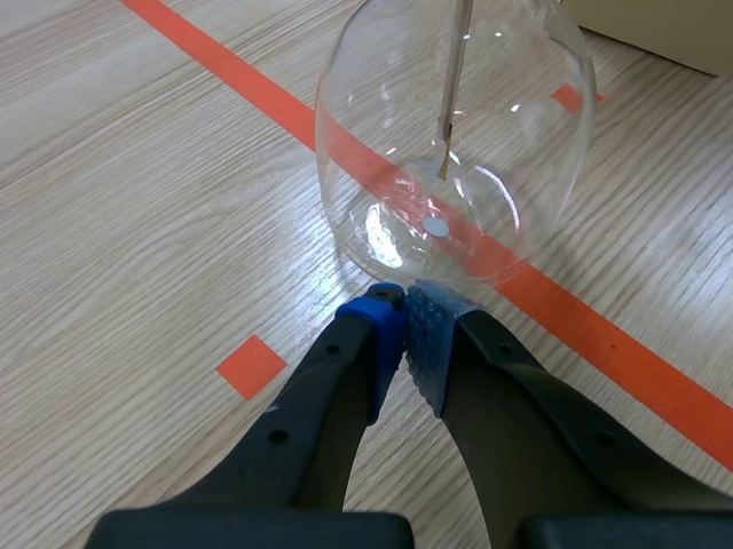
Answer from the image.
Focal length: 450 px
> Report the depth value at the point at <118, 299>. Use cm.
It's about 19.1 cm away.
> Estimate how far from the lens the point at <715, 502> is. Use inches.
The point at <715, 502> sits about 2.6 in away.
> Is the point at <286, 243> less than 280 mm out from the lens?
yep
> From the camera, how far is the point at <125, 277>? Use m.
It's 0.196 m away.
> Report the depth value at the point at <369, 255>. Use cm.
Roughly 18.9 cm from the viewpoint.
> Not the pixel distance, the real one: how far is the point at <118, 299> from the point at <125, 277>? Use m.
About 0.011 m, straight-line.
